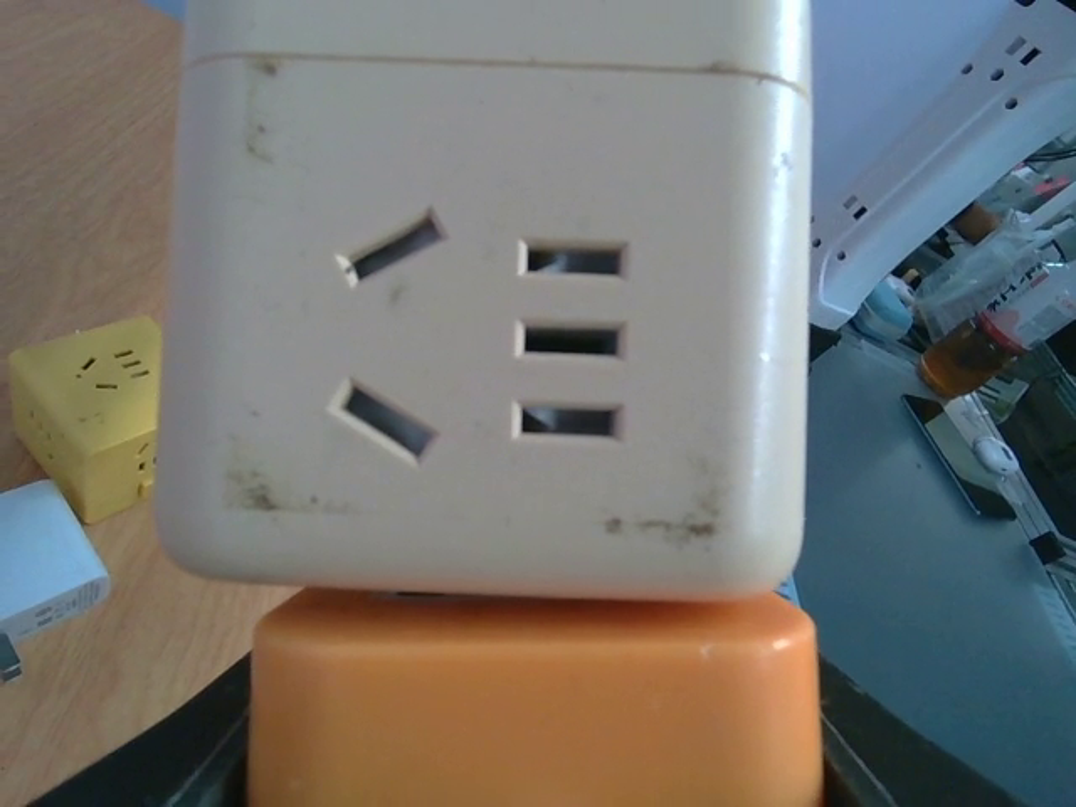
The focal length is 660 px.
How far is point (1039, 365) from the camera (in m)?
3.472
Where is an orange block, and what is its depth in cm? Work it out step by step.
Location: (535, 706)
Opposite edges: (251, 698), (819, 698)
Size in pixels = 819 - 251 = 568 px
Physical size: about 5.2 cm
Depth = focal length * physical size / size in pixels = 660 * 5.2 / 568 = 6.0 cm
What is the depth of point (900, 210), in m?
0.389
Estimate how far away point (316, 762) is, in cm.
5.5
